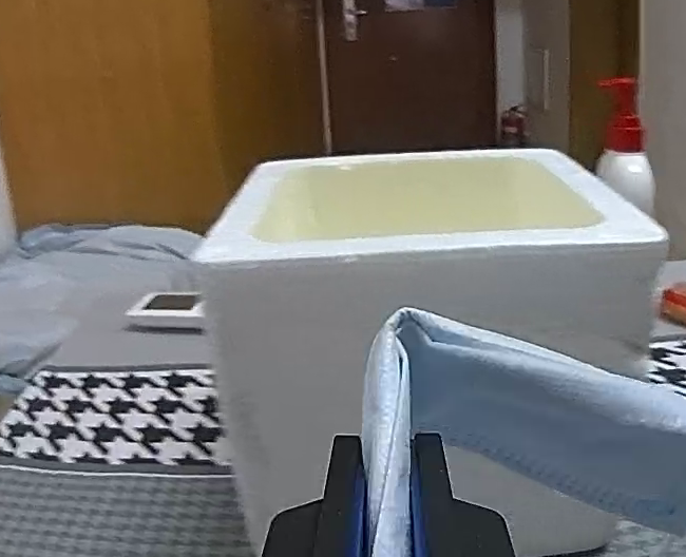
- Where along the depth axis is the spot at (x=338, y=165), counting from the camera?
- about 0.37 metres
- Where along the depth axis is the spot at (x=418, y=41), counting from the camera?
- about 3.70 metres
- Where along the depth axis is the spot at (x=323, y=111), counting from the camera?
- about 3.82 metres
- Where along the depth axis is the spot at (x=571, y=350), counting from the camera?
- about 0.24 metres
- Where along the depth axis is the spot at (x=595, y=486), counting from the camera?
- about 0.14 metres
